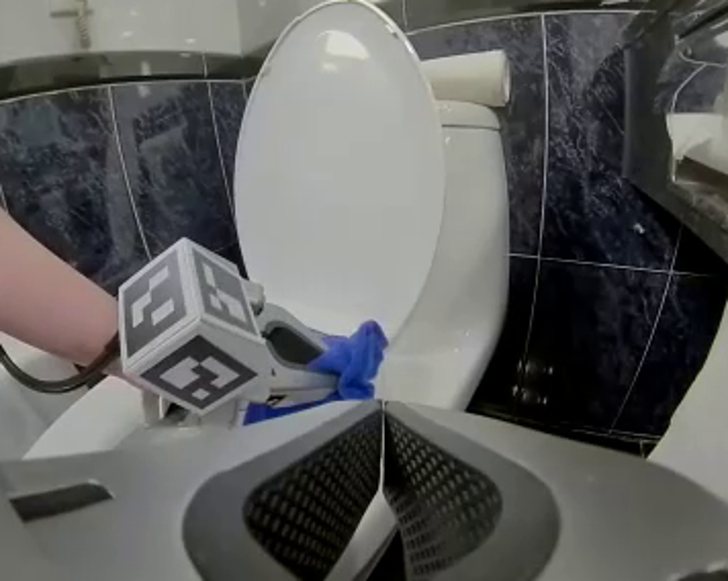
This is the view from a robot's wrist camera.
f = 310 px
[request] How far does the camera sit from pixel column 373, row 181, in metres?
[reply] Looks like 0.332m.
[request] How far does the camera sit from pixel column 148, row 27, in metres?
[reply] Looks like 0.429m.
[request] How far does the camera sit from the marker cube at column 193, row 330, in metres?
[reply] Looks like 0.150m.
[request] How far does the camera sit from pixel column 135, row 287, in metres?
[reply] Looks like 0.174m.
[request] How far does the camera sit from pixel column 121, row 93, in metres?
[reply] Looks like 0.444m.
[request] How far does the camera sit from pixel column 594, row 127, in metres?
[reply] Looks like 0.350m.
